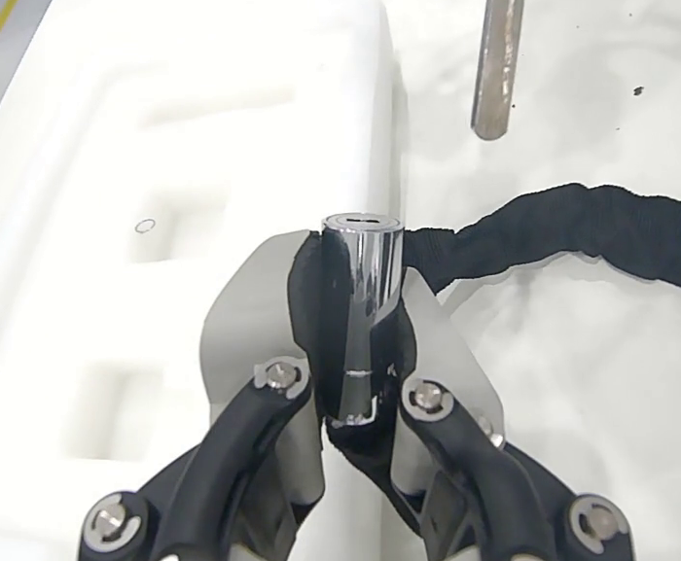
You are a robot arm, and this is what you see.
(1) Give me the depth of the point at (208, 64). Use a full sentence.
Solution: The distance between the lens and the point at (208, 64) is 288 millimetres.
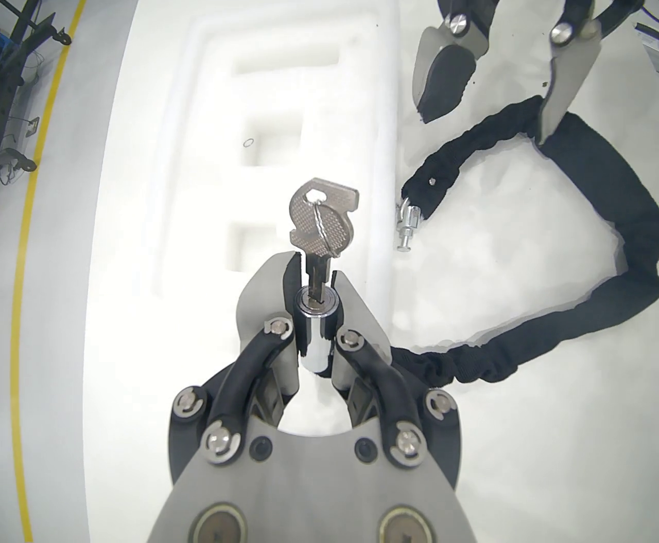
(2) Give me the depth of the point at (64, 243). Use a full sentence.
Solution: The distance between the lens and the point at (64, 243) is 1119 millimetres.
